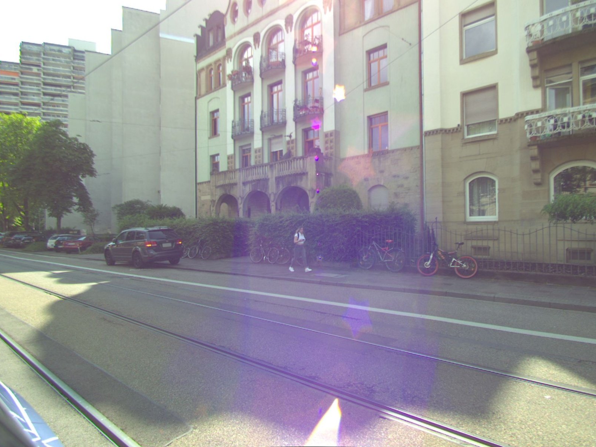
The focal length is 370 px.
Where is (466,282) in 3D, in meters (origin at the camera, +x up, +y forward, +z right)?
(-1.49, 9.50, 4.40)

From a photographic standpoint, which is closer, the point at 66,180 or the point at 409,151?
the point at 409,151

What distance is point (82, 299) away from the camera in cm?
885

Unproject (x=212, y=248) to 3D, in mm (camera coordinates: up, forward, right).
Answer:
(-1199, 18827, -4263)

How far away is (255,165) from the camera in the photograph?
25.2 m

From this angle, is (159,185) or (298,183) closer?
(298,183)

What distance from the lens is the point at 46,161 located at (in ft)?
115

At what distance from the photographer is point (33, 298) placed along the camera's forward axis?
896 centimetres

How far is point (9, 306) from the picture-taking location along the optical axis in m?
8.04

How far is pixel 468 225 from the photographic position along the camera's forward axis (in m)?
16.0

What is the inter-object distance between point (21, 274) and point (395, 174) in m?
16.5

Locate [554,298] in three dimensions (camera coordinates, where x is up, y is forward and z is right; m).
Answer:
(-1.46, 7.18, 5.12)

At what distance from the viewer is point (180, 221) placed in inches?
845

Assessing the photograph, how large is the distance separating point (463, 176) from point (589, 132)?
4940mm

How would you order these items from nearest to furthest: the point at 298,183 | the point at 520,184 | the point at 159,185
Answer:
1. the point at 520,184
2. the point at 298,183
3. the point at 159,185

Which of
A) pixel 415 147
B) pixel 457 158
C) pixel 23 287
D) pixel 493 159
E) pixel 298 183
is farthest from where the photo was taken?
pixel 298 183

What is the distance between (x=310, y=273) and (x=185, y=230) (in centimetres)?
1045

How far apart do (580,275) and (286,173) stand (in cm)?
1488

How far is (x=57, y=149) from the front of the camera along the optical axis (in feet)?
116

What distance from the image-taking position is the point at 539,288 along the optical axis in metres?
8.38

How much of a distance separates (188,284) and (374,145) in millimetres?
14298

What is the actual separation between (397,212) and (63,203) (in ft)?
110

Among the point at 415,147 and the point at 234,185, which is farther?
the point at 234,185
